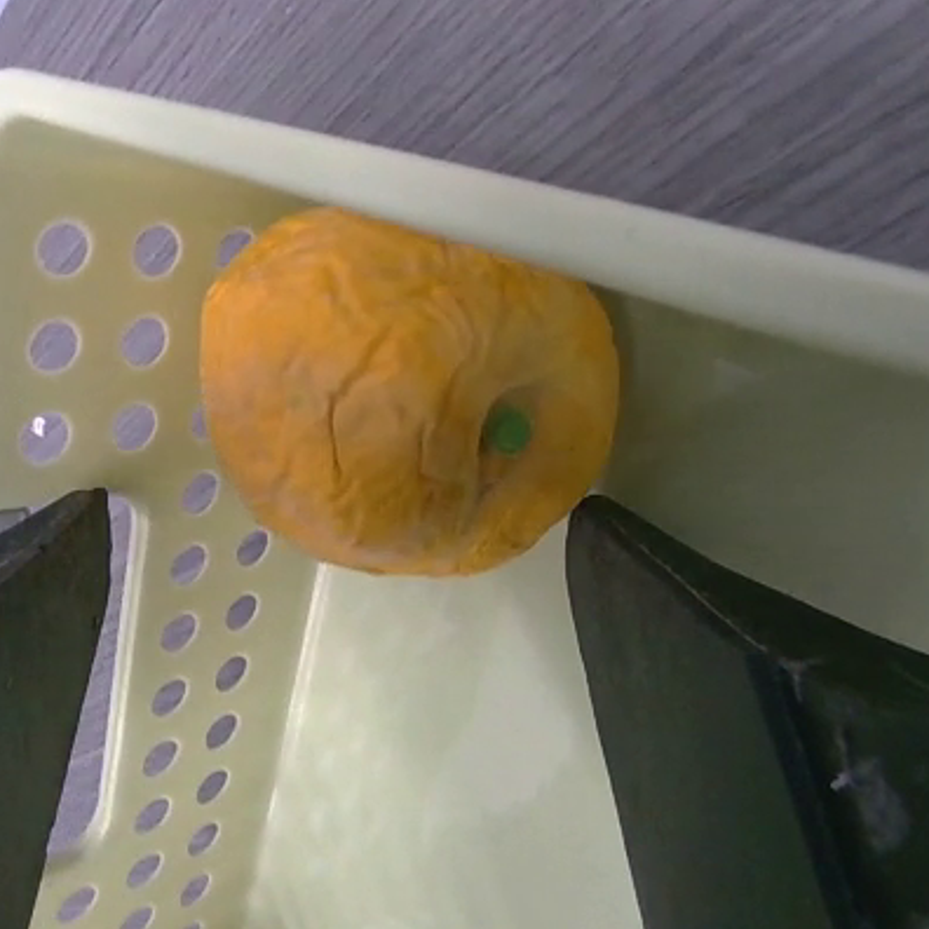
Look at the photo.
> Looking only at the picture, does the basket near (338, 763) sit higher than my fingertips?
no
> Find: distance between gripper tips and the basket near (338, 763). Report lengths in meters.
0.08
